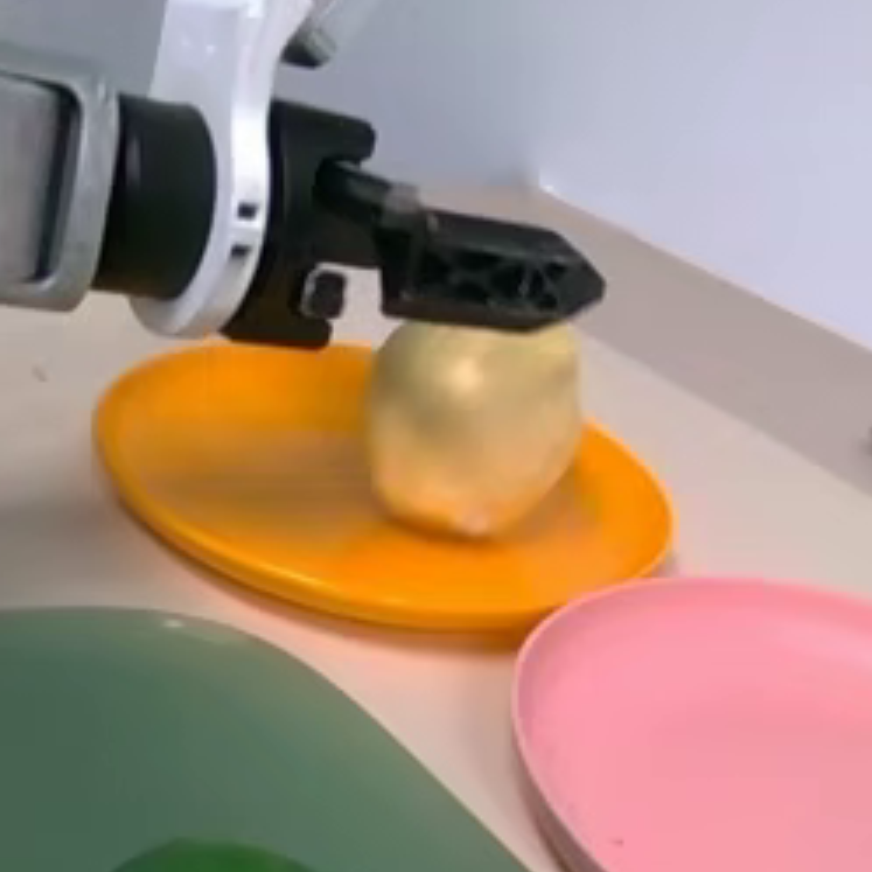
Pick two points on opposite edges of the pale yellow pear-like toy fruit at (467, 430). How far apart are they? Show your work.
Actual size ~ 7.1 cm
Edges: (365, 430), (583, 430)
Size in the image = 583 - 365 = 218 px
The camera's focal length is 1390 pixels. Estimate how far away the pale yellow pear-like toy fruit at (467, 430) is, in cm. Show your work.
Depth = focal length * actual size / size in the image = 1390 * 7.1 / 218 = 45.3 cm
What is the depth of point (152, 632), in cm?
38.2
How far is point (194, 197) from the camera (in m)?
0.337
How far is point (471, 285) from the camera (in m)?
0.393
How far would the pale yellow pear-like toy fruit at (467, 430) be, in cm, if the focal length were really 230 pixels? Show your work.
Depth = focal length * actual size / size in the image = 230 * 7.1 / 218 = 7.5 cm
